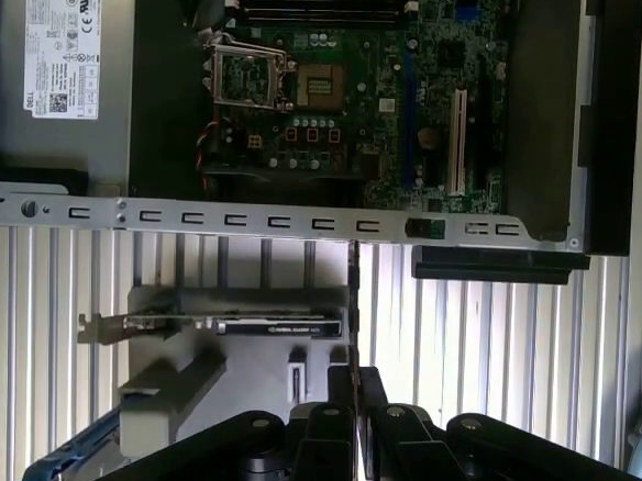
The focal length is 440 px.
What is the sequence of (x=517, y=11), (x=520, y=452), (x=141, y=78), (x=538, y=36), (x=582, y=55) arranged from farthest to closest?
(x=517, y=11) > (x=538, y=36) > (x=141, y=78) > (x=582, y=55) > (x=520, y=452)

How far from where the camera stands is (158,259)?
1.272 feet

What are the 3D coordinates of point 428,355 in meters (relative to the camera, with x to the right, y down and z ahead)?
(0.095, 0.102, 0.385)

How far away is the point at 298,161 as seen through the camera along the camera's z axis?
0.372 m

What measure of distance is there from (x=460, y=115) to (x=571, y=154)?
147 millimetres

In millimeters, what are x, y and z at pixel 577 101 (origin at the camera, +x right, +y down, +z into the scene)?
(129, -70, 218)

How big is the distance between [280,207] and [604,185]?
16.0 cm

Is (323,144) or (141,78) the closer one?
(141,78)

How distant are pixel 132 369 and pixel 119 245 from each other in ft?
0.370

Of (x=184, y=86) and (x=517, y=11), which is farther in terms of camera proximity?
(x=517, y=11)

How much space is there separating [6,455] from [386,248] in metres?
0.402

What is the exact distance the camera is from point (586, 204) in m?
0.217

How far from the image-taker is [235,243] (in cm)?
38.5

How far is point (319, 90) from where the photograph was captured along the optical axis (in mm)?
370

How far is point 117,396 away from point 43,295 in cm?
11.5

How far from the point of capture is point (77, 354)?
39.3 centimetres

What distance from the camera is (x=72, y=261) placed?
1.279ft

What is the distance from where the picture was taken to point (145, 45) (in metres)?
0.248

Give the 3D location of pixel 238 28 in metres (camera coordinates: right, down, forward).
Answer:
(-0.071, -0.183, 0.372)

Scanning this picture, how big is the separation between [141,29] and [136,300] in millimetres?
235

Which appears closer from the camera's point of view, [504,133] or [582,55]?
[582,55]

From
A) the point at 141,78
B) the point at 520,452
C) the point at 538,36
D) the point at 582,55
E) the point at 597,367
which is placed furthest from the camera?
the point at 597,367

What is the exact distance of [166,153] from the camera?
0.282 m
